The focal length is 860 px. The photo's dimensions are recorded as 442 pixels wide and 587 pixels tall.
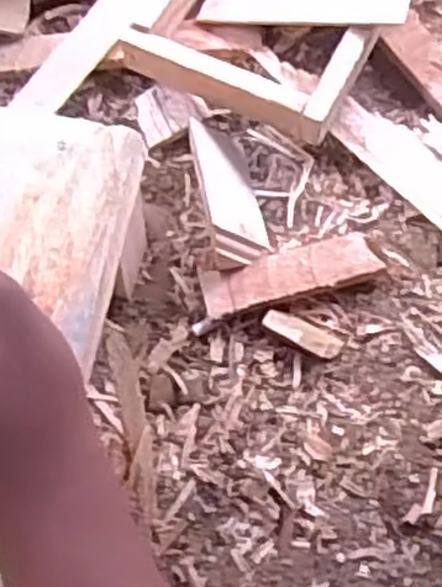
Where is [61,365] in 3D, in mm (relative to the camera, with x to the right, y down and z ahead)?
(-52, 23, 288)

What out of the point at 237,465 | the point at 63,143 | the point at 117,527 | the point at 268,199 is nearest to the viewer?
the point at 117,527

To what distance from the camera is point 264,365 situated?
0.53m

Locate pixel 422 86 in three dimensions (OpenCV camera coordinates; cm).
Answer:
(14.0, -14.3, 58.7)

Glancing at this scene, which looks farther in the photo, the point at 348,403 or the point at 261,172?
the point at 261,172

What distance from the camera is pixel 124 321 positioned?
0.55m

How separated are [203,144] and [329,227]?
0.324 ft

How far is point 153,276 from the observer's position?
0.56m

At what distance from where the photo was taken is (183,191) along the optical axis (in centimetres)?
57.2

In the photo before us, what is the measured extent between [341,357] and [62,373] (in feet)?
0.91

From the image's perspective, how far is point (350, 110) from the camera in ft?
1.89

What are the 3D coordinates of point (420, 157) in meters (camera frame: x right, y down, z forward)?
(0.133, -0.091, 0.567)

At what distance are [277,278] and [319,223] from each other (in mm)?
52

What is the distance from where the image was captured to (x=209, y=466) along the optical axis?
0.51 m

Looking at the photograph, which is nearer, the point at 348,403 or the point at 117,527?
the point at 117,527

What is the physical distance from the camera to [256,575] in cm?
49.2

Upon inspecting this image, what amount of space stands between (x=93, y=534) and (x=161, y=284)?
298 millimetres

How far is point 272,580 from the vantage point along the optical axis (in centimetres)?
49.1

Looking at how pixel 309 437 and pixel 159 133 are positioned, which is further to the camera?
pixel 159 133

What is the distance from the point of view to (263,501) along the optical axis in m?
0.50

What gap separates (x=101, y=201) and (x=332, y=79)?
192 mm

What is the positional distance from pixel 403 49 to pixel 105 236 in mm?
281

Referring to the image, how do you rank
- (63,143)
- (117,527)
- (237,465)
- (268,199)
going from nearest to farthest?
(117,527), (63,143), (237,465), (268,199)
